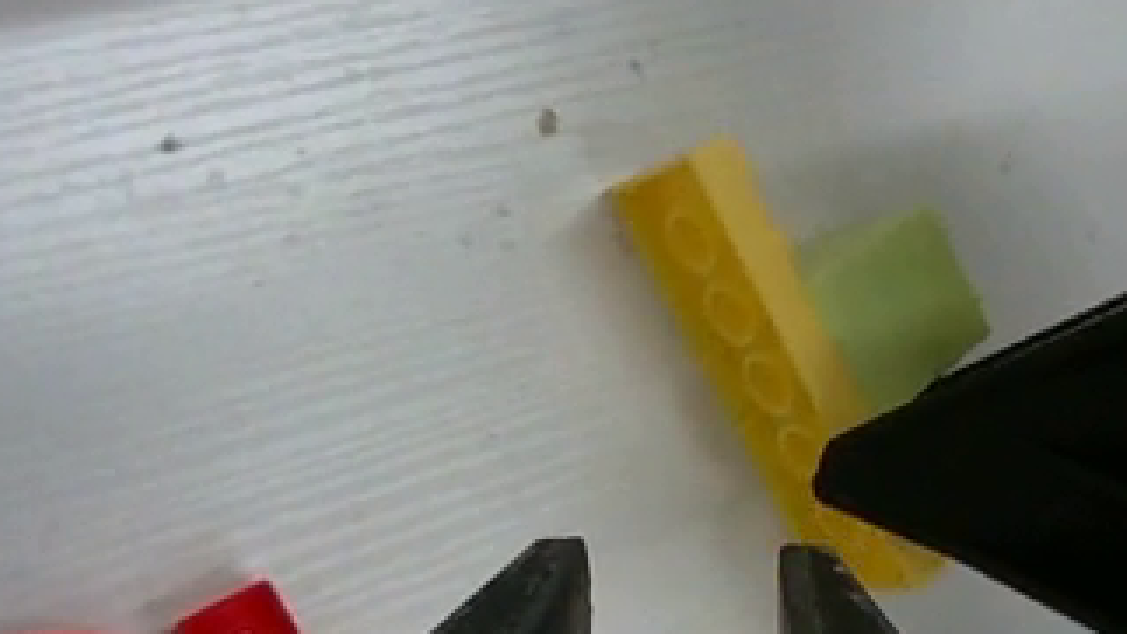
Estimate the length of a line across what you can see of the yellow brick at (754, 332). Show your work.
Real span ≈ 9.5 cm
Edge pixels: (673, 164), (876, 587)
Span in the image = √((876 - 673)² + (587 - 164)²) = 469 px
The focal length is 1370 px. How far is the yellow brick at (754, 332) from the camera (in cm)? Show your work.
Depth = focal length × real span / span in the image = 1370 × 9.5 / 469 = 27.8 cm
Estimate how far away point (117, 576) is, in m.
0.214
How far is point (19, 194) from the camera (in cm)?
21.0
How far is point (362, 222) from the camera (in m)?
0.241
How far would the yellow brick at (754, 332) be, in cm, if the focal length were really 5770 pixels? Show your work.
Depth = focal length × real span / span in the image = 5770 × 9.5 / 469 = 116.9 cm
